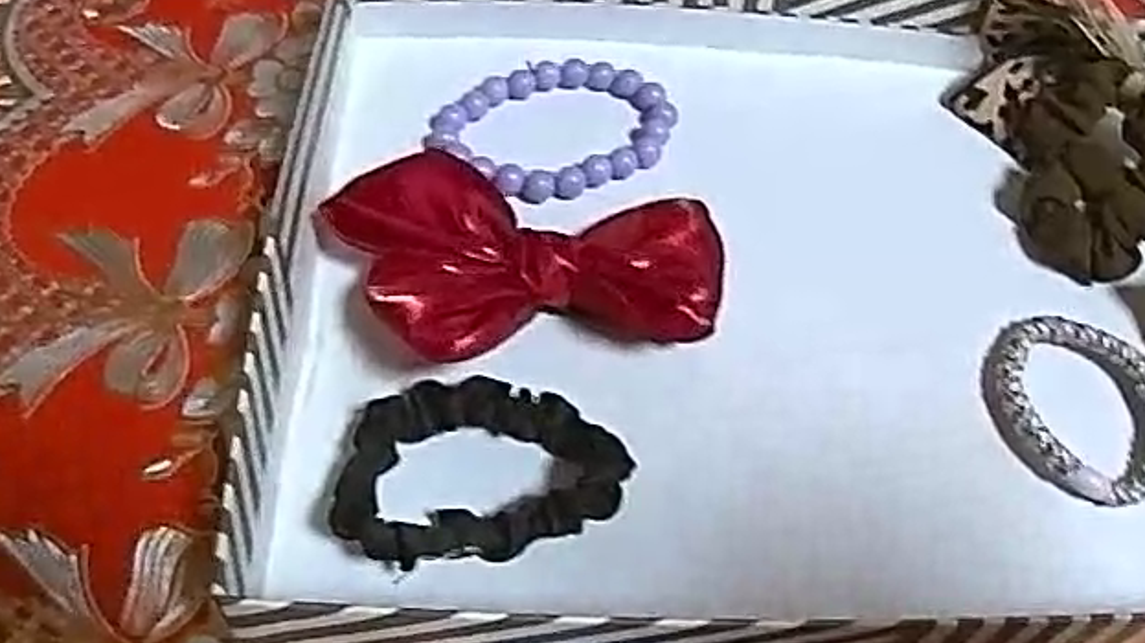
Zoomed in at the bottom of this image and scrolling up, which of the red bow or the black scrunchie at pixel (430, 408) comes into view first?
The black scrunchie

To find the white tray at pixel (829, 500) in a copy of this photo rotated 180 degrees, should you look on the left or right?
Left

